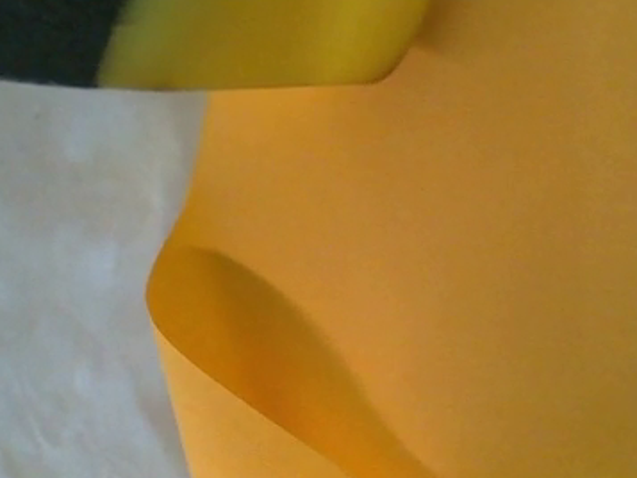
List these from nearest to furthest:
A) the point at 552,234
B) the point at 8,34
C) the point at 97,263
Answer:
the point at 8,34, the point at 552,234, the point at 97,263

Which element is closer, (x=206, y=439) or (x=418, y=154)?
(x=418, y=154)

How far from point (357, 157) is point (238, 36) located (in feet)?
0.125

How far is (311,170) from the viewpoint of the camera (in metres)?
0.110

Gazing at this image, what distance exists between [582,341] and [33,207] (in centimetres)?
12.1

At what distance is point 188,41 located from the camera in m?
0.066

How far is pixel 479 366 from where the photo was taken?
0.304 feet

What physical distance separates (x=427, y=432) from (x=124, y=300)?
70 millimetres

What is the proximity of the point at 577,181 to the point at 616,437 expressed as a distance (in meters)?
0.032

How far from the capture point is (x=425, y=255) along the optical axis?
0.098m

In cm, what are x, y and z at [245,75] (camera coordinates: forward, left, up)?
(7.2, 0.7, 1.6)

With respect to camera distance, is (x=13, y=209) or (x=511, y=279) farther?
(x=13, y=209)

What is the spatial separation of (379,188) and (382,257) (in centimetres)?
1.0

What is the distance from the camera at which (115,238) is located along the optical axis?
0.462 feet

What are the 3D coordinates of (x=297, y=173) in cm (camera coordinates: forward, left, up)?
(11.1, 0.3, 1.0)

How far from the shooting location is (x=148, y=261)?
13.5cm

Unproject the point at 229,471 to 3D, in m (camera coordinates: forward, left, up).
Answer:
(0.123, 0.016, -0.041)

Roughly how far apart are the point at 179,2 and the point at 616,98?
1.96 inches

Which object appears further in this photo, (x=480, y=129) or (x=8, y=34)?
(x=480, y=129)

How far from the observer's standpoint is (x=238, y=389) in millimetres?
122

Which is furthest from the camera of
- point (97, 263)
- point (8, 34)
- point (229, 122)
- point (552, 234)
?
point (97, 263)

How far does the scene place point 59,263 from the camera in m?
0.153

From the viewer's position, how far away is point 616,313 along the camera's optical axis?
0.267ft
